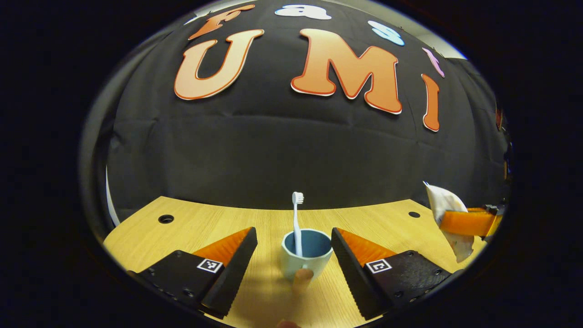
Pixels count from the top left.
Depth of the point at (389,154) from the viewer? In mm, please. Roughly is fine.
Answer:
Depth: 428 millimetres.
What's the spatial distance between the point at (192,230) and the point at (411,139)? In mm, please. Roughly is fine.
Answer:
Close to 793 millimetres.
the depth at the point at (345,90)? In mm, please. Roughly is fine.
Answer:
Looks like 338 millimetres.
